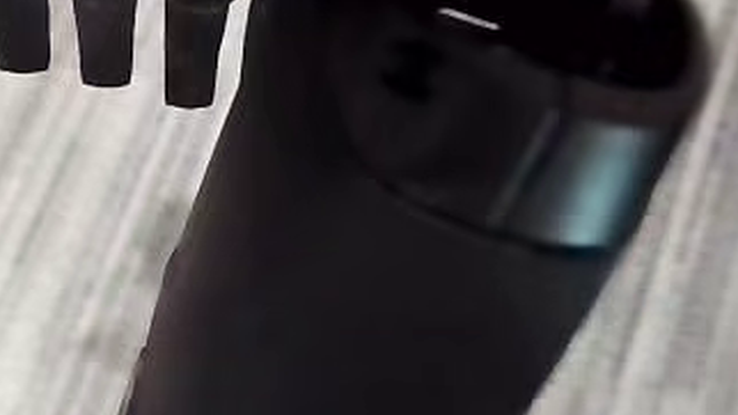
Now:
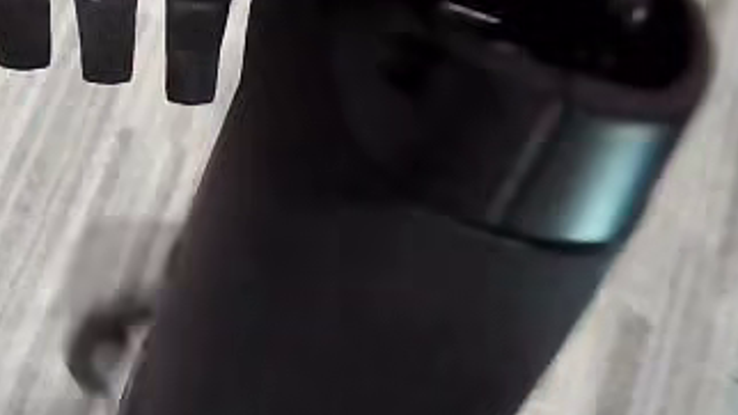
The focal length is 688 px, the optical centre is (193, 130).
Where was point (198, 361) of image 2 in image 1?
on the gripper
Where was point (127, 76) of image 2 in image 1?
on the gripper
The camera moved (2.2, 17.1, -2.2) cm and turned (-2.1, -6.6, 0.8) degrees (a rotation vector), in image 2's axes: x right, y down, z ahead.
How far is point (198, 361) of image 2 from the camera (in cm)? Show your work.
Match in image 1: it moves with the camera, so can't triangulate
Estimated depth ≈ 8.0 cm
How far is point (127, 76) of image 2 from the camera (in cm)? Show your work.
Match in image 1: it moves with the camera, so can't triangulate
Estimated depth ≈ 6.8 cm
